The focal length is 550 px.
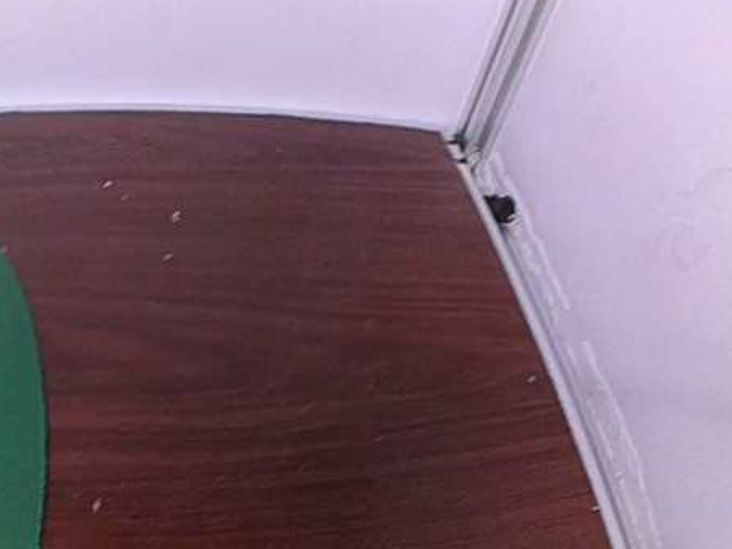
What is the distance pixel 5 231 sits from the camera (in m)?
0.289

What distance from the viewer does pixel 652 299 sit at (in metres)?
0.315

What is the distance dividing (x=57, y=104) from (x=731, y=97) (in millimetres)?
502

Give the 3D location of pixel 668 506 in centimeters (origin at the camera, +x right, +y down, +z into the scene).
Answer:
(18.6, 13.8, 27.9)

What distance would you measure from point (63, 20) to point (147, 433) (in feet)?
1.115

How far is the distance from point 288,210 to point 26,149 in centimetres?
20.7

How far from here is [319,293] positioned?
1.031 feet

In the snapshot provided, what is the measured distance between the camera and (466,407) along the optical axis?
0.283 metres

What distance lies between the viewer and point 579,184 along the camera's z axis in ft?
1.281

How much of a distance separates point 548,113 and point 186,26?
0.996ft

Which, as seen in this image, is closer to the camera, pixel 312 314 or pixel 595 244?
pixel 312 314

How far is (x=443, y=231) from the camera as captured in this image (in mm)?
381

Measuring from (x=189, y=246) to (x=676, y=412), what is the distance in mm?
310

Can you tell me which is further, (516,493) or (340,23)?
(340,23)

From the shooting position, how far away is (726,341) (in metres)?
0.255

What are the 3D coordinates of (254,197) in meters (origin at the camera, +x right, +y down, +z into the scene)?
(-0.074, -0.052, 0.360)

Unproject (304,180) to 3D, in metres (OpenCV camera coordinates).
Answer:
(-0.043, -0.067, 0.385)

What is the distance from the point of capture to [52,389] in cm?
23.1

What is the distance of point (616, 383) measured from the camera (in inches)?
13.40

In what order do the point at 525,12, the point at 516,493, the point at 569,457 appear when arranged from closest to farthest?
the point at 516,493 < the point at 569,457 < the point at 525,12

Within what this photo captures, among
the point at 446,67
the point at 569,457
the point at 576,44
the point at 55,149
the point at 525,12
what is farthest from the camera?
the point at 446,67

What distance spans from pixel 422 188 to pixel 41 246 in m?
0.270

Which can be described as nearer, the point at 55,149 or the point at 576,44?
the point at 55,149
